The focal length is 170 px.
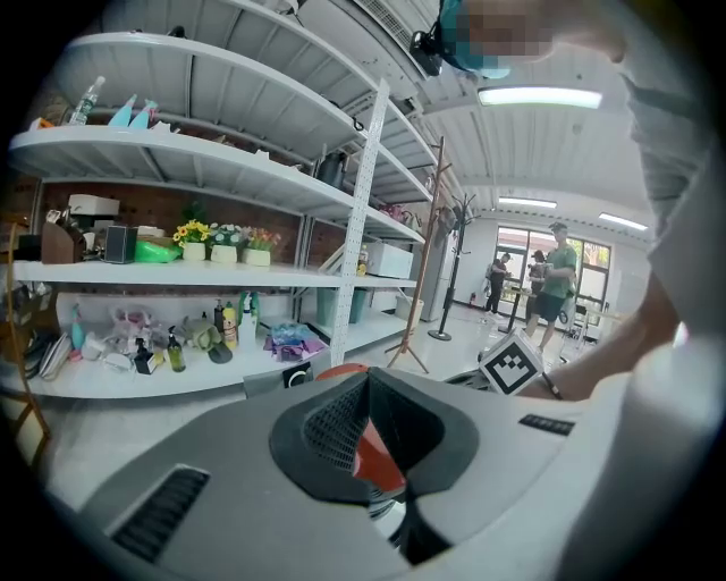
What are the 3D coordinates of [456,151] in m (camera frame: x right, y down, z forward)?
(1.519, -2.377, 2.214)

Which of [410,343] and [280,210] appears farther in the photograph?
[410,343]

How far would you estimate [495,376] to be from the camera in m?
0.178

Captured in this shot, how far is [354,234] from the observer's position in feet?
2.946

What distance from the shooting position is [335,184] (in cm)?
77.1

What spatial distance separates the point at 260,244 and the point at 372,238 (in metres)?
1.311

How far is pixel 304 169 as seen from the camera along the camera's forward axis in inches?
45.67

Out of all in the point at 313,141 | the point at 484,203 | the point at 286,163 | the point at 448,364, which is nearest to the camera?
the point at 313,141

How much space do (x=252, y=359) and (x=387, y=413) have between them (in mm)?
862

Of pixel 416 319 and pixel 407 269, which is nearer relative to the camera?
pixel 407 269

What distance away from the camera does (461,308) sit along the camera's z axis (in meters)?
4.265

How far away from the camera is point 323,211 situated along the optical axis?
1120 millimetres

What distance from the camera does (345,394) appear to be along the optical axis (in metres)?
0.084

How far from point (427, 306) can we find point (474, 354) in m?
1.015

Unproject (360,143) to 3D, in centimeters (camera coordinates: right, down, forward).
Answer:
(-6.1, -145.6, 136.9)

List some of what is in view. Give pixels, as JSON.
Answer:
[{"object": "red vacuum", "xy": [376, 463]}]

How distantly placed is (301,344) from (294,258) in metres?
0.763

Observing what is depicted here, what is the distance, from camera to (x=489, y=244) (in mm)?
4131
